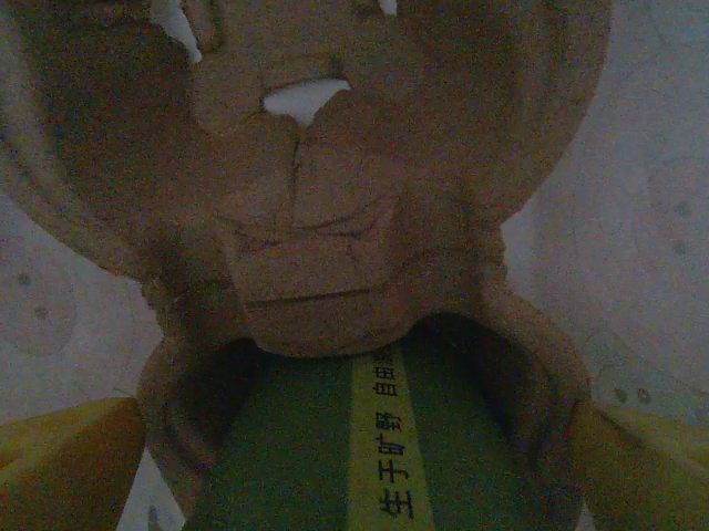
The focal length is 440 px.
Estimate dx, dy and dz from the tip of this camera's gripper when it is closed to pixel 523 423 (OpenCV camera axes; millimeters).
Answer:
(38, 3, 5)

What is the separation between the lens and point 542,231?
0.12m

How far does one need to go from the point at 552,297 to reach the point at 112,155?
0.12 meters

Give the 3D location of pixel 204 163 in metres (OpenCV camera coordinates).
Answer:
(-0.036, -0.025, 0.105)

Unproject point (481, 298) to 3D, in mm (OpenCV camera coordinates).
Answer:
(25, 6, 85)

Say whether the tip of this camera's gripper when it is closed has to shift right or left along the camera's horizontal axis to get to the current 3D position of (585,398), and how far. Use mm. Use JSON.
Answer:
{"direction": "right", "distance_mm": 48}

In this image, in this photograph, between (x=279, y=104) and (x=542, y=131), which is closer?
(x=542, y=131)

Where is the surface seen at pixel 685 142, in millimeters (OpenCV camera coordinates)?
(82, -30, 106)

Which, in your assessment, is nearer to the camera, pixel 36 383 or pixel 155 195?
pixel 155 195

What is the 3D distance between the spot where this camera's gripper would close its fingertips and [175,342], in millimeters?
45

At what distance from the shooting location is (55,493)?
0.227 ft

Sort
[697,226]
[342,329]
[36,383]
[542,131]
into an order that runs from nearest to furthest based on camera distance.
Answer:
[542,131], [342,329], [697,226], [36,383]

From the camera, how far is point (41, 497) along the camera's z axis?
66 millimetres

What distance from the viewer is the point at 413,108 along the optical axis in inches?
3.86

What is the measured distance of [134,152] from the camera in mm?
98

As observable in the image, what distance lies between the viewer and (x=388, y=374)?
0.09 metres

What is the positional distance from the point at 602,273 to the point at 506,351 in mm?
46

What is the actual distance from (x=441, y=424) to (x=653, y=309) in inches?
3.45

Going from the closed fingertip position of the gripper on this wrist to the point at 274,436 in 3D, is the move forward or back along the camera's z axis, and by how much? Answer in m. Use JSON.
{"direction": "back", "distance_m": 0.019}

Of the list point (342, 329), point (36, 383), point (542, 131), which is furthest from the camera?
point (36, 383)

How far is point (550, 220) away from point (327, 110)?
0.216ft

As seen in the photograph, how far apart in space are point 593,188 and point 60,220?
4.89 inches

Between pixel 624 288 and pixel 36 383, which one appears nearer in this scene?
pixel 624 288

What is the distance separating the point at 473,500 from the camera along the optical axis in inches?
2.62

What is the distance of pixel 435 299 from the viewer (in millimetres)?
89

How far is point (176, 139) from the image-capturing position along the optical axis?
0.11 meters

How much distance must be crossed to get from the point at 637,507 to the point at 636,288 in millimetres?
69
